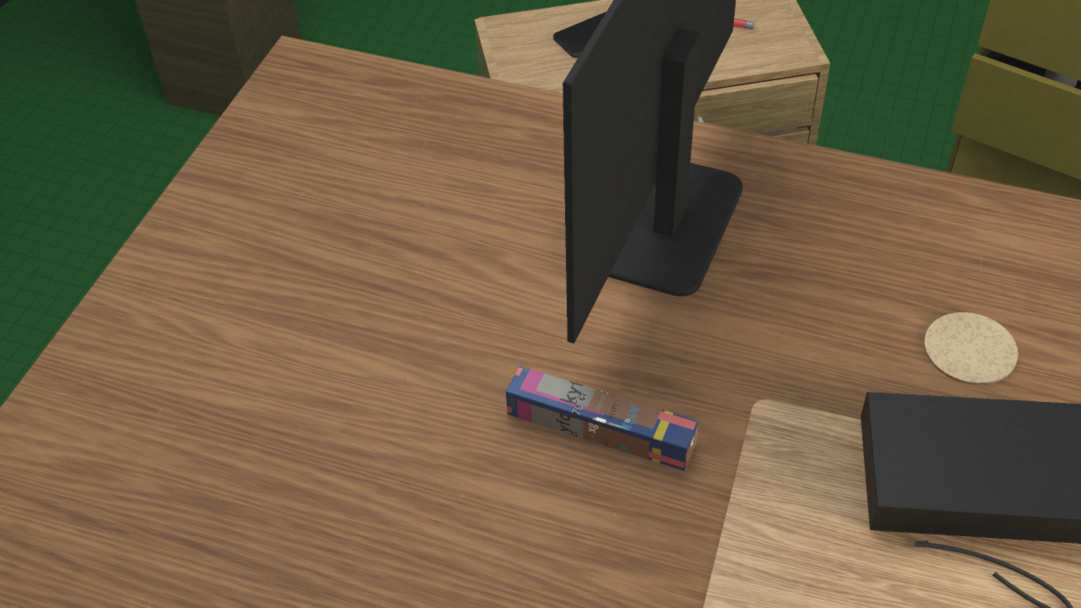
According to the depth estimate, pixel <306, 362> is 1.5 m from the camera.
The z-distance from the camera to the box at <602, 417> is 1.4 m.
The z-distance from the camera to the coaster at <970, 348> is 1.5 m.
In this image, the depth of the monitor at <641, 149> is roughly 1.5 m.
